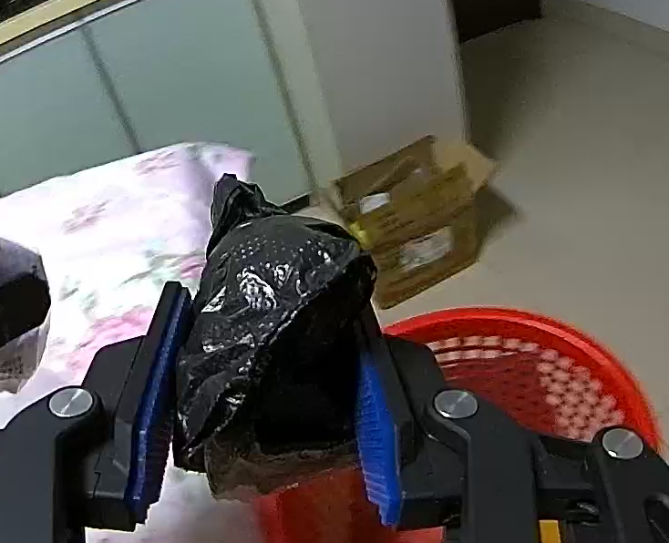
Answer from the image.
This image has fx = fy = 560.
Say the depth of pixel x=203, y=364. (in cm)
9 cm.
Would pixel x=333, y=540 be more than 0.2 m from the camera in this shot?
Yes.
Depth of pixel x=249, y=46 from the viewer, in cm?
119 cm.
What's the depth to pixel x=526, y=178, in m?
1.44 m.
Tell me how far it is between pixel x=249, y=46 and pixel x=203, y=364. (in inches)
48 in.
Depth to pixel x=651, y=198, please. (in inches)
50 in.
